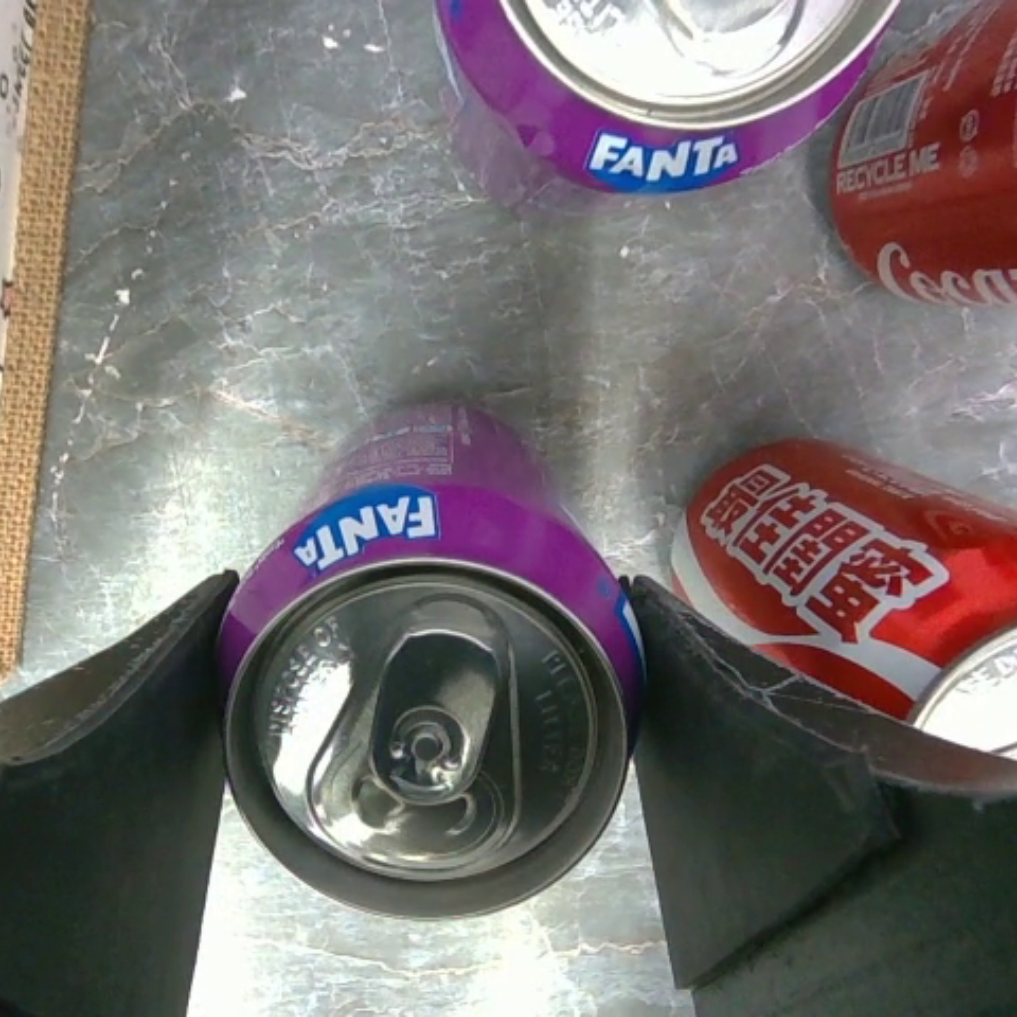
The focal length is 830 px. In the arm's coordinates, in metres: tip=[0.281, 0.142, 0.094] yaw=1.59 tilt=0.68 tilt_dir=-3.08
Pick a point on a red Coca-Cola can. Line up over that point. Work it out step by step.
Red Coca-Cola can: at (977, 157)
Spot straight below the gripper: (442, 510)
Gap right in the picture ≈ 0.096 m
Gap up in the picture ≈ 0.079 m
Picture right, in the arm's axes = (cos(yaw), sin(yaw)) = (cos(1.59), sin(1.59)) = (-0.019, 1.000)
Picture up, in the arm's axes = (-sin(yaw), cos(yaw)) = (-1.000, -0.019)
Move = gap right × picture right + gap up × picture up = 0.096 × (-0.019, 1.000) + 0.079 × (-1.000, -0.019) = (-0.081, 0.094) m
Target = tip + move = (0.281, 0.142) + (-0.081, 0.094) = (0.200, 0.236) m
Length of the move = √((-0.081)² + 0.094²) = 0.124 m
Lined up already (within 0.02 m)? 0.124 ≥ 0.02, so no
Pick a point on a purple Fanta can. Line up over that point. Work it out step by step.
Purple Fanta can: at (431, 645)
Spot straight below the gripper: (442, 510)
Gap right in the picture ≈ 0.001 m
Gap up in the picture ≈ 0.009 m, ignoring height (the point only appears below the landing spot because of the viewpoint)
Picture right, in the arm's axes = (cos(yaw), sin(yaw)) = (cos(1.59), sin(1.59)) = (-0.019, 1.000)
Picture up, in the arm's axes = (-sin(yaw), cos(yaw)) = (-1.000, -0.019)
Move = gap right × picture right + gap up × picture up = 0.001 × (-0.019, 1.000) + 0.009 × (-1.000, -0.019) = (-0.009, 0.001) m
Target = tip + move = (0.281, 0.142) + (-0.009, 0.001) = (0.272, 0.143) m
Length of the move = √((-0.009)² + 0.001²) = 0.009 m
Lined up already (within 0.02 m)? 0.009 < 0.02, so yes
